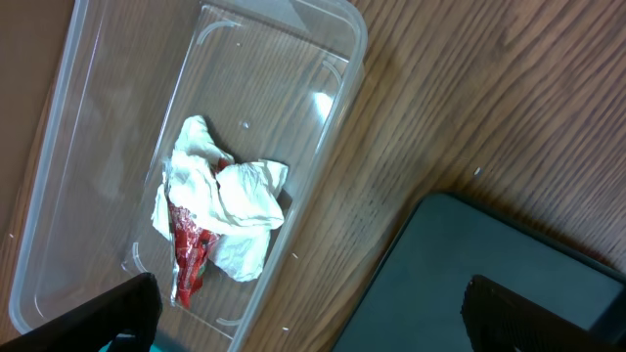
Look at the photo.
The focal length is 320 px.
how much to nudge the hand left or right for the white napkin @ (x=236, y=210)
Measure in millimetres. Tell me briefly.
Roughly 62 mm left.
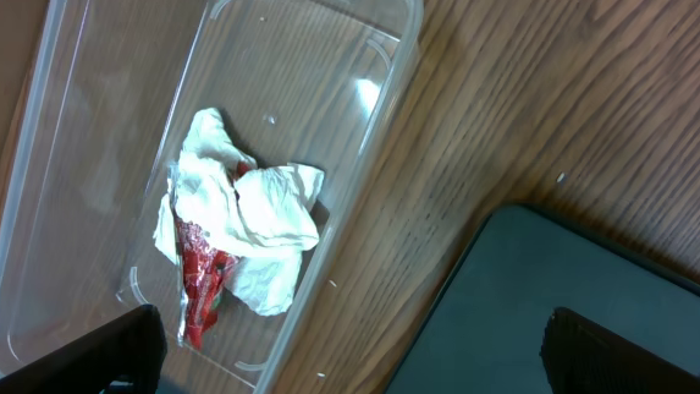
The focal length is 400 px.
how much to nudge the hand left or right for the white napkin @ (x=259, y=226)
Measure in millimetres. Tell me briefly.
Roughly 62 mm left.
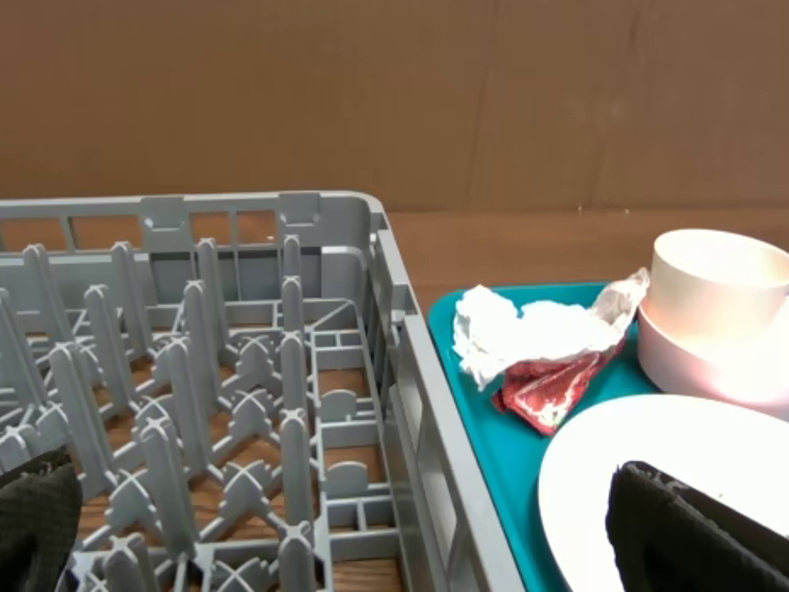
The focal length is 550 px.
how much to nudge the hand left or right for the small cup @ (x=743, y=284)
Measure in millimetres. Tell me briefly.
Roughly 218 mm right.
